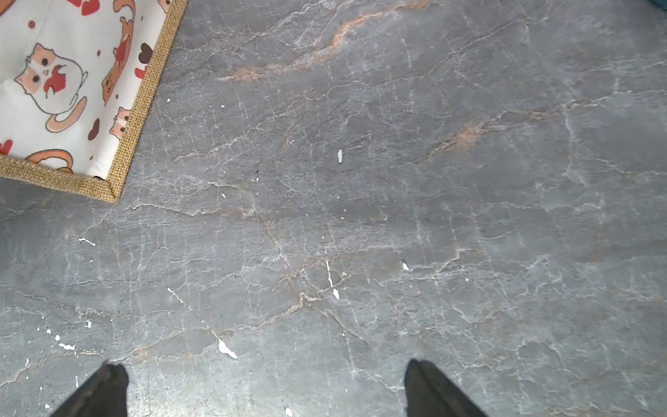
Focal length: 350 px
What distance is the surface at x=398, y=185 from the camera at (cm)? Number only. 26
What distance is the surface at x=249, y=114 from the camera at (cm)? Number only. 26
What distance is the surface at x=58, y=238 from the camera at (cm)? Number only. 25
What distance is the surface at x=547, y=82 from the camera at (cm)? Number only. 26
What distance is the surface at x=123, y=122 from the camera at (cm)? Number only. 25
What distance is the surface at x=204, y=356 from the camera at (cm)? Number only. 24
